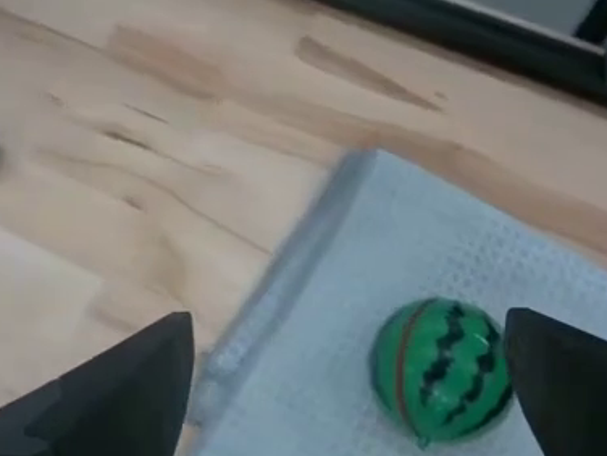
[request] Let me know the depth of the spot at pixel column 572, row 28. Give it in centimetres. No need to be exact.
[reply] 34
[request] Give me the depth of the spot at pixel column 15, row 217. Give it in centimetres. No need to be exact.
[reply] 30
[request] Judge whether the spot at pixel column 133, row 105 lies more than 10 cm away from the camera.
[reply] Yes
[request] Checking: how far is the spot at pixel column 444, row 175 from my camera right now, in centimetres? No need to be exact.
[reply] 31
